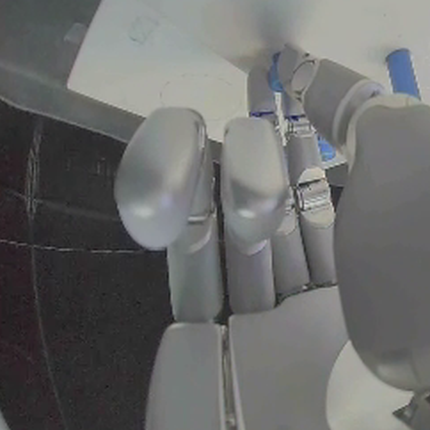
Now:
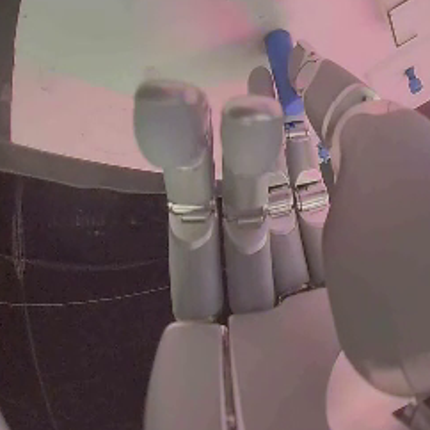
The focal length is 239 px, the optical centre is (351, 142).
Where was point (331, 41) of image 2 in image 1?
[427, 62]
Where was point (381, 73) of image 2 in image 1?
out of view
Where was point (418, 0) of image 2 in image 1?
out of view
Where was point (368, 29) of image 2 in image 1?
out of view
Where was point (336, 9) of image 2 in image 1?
out of view
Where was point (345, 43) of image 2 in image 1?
out of view
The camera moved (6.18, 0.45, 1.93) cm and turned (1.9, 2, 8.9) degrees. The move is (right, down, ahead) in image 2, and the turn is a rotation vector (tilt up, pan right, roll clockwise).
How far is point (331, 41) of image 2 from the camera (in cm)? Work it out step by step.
Same point in image 1: (427, 62)
Lens distortion: too large to triangulate
Depth by eye ≈ 16.8 cm
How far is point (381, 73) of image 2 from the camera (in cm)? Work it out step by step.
Same point in image 1: out of view, so can't triangulate
Depth by eye ≈ 22.7 cm
